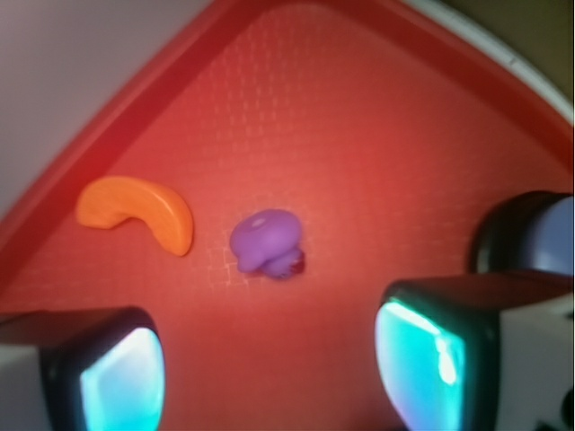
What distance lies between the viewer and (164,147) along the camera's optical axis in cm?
15.0

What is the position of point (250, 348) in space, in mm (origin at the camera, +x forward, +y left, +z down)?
(130, 10, 57)

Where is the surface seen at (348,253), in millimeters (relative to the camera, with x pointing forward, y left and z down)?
(139, -35, 16)

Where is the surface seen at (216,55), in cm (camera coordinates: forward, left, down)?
(16.0, 3.1, -9.1)

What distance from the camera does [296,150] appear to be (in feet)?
0.490

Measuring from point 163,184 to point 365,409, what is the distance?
0.140 m

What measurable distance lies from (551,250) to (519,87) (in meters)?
0.098

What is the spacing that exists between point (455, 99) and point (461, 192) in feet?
0.178

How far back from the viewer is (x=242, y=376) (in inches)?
5.04

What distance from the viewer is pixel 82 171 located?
0.462 feet

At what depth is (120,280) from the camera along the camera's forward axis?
0.447ft

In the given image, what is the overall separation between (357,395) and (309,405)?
2.1 cm

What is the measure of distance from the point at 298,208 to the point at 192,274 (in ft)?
0.192

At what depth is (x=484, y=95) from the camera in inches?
6.18

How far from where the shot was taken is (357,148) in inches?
5.90

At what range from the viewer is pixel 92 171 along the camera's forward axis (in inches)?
5.64

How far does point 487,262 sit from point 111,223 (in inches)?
6.90

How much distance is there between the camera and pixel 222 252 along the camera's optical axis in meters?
0.139
